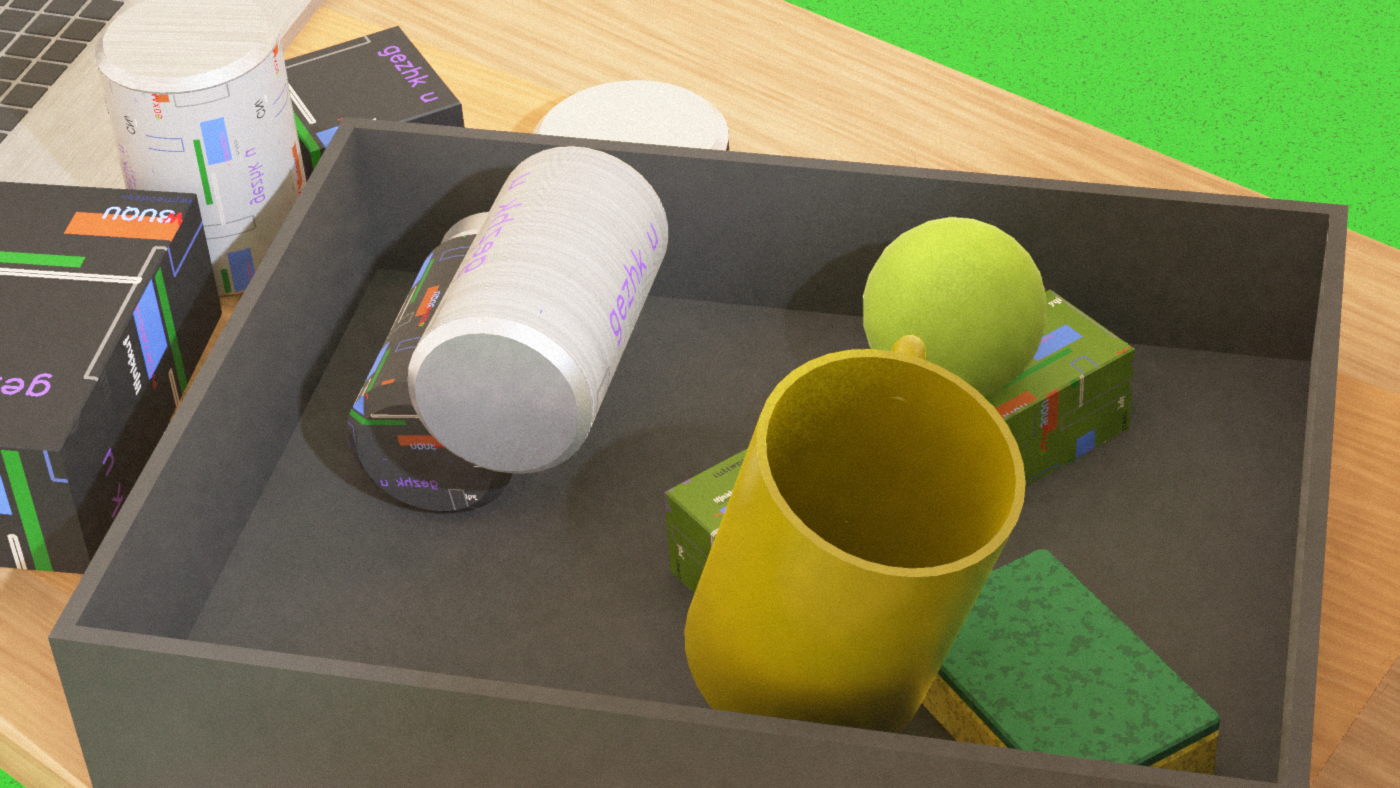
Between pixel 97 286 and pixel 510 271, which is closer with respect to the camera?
pixel 510 271

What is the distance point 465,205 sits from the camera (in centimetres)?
108.4

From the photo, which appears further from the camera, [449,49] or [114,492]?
[449,49]

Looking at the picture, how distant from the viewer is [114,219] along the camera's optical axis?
1.051m

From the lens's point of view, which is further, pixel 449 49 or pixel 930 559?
pixel 449 49

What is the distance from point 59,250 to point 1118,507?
422 millimetres

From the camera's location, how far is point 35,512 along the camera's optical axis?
3.179 ft

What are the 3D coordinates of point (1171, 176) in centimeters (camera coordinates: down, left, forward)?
(-9.4, -20.4, 114.5)

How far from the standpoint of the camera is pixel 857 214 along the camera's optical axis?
1.043 m

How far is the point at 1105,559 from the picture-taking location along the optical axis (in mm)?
961

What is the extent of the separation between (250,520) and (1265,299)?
1.310ft

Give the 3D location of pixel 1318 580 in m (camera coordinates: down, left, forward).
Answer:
(0.060, -0.198, 0.846)

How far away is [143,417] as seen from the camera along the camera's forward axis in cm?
102.4

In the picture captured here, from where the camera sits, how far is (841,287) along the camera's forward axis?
106.8cm

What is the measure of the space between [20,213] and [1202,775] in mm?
534

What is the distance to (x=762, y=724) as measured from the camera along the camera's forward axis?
2.661ft

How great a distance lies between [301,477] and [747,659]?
259 mm
